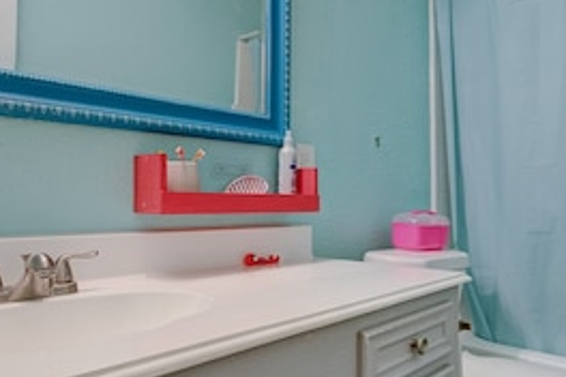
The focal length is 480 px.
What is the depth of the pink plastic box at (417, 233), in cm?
161.0
